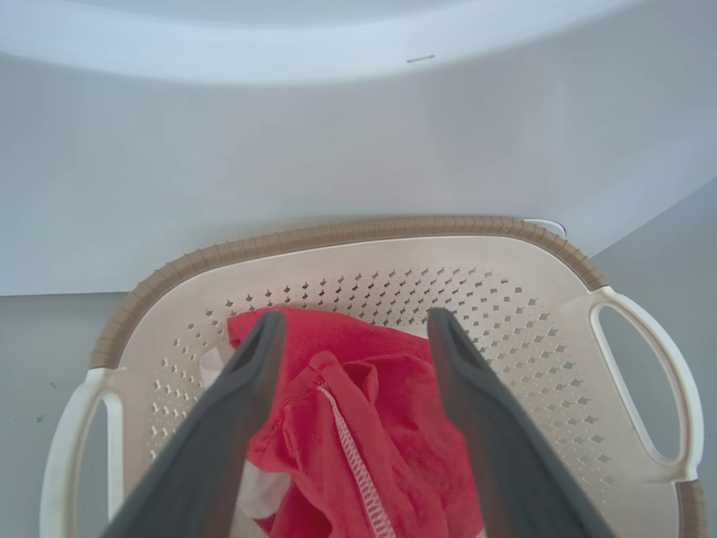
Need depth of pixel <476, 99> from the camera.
5.6in.
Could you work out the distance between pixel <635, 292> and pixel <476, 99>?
15.1in.
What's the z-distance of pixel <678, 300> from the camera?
16.4in.
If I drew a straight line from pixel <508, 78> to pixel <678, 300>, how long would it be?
17.1in.
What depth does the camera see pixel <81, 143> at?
5.5in.
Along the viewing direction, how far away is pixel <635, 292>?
16.0in.
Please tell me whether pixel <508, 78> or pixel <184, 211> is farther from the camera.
Pixel <184, 211>.
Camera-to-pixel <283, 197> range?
7.4in.
